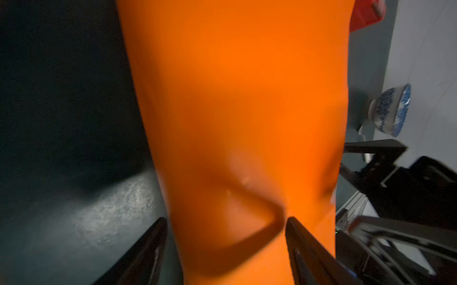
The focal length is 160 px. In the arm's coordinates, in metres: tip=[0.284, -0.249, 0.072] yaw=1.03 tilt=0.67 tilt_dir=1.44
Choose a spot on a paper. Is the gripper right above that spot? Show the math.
Paper: pixel (247, 98)
Where the gripper would land: (224, 229)
Error right in the image ~ 0.000 m
Error up in the image ~ 0.071 m
Image right, in the arm's axes = (cos(yaw), sin(yaw)) = (cos(1.03), sin(1.03)) = (0.515, 0.857)
Image up, in the arm's axes = (-sin(yaw), cos(yaw)) = (-0.857, 0.515)
Move = error right * image right + error up * image up = 0.000 * (0.515, 0.857) + 0.071 * (-0.857, 0.515) = (-0.061, 0.037) m
New position = tip + move = (0.284, -0.249) + (-0.061, 0.037) = (0.223, -0.212) m
Length of the move = sqrt((-0.061)**2 + 0.037**2) = 0.071 m
Lined up (within 0.02 m)? 0.071 >= 0.02, so no
